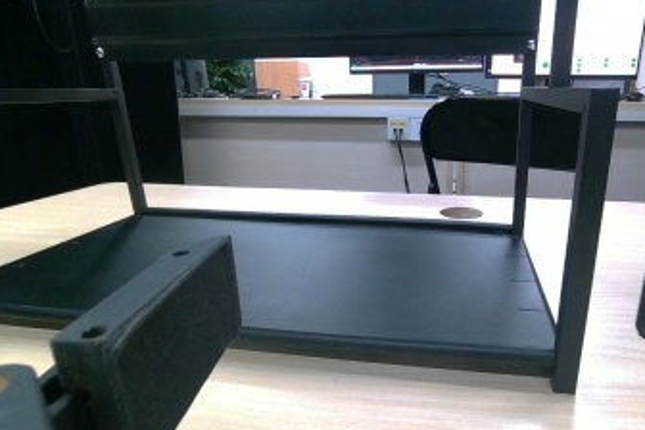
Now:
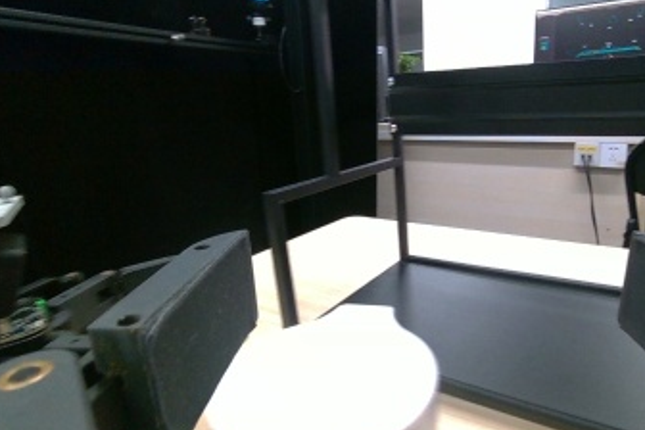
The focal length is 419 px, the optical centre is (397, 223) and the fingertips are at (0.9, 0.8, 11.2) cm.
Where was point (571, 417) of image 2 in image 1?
[336, 337]
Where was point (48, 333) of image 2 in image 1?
out of view
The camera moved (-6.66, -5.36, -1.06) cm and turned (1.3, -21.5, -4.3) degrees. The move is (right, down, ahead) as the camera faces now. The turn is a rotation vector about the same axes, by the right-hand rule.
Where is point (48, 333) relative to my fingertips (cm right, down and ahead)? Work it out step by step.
Same point in image 1: out of view, so can't triangulate
Estimated depth ≈ 18.9 cm
Right of the camera ≈ -15.9 cm
Down from the camera ≈ 5.0 cm
From the fingertips = (right, down, depth) − fingertips = (-15.9, 5.0, 18.9) − (0.9, 0.8, 11.2) = (-16.8, 4.2, 7.7) cm
Between the fingers? no
